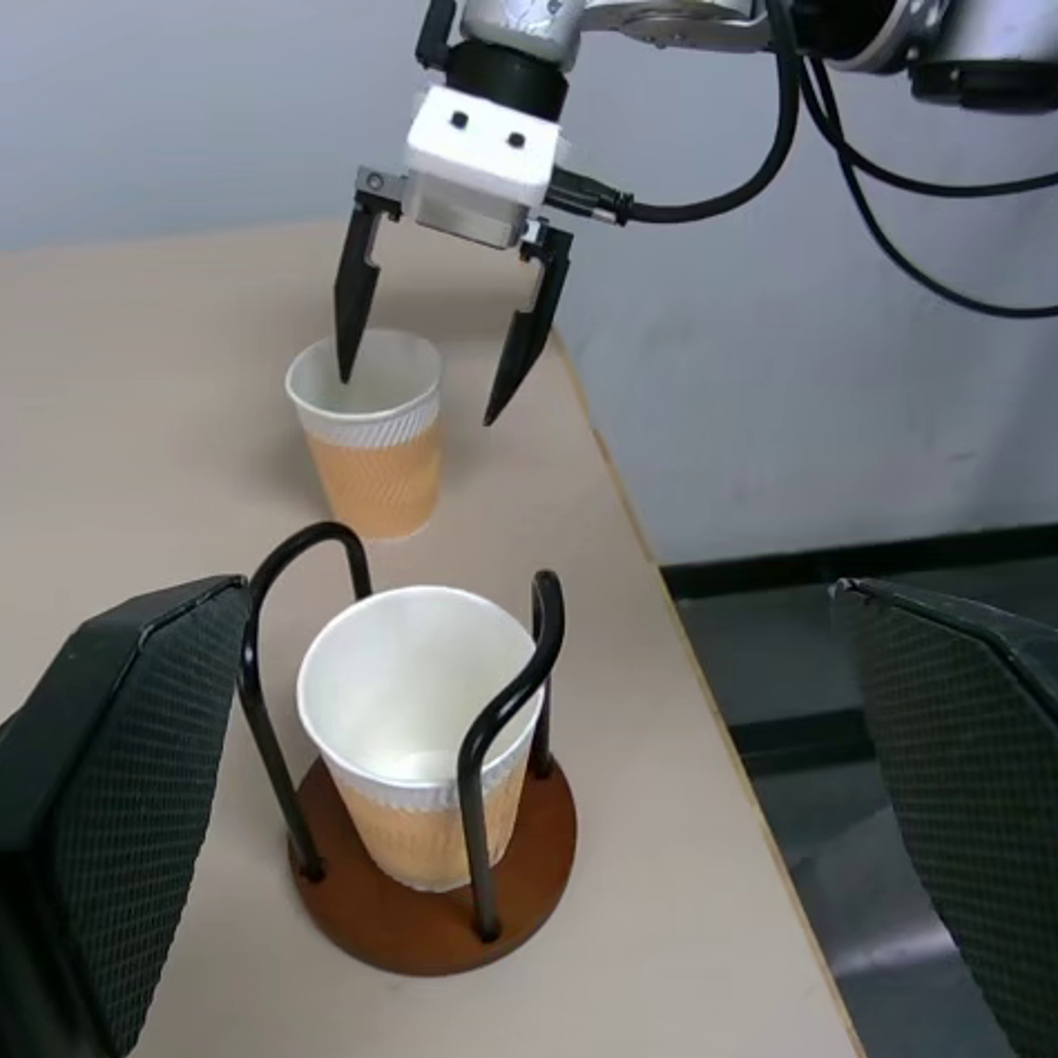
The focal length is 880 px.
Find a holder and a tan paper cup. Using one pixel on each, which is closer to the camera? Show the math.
Holder: at (409, 931), depth ≈ 29.6 cm
Tan paper cup: at (373, 436), depth ≈ 39.1 cm
Comparison: 29.6 < 39.1
Answer: holder
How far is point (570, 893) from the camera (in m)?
0.311
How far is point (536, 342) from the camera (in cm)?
37.5
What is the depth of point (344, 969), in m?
0.295
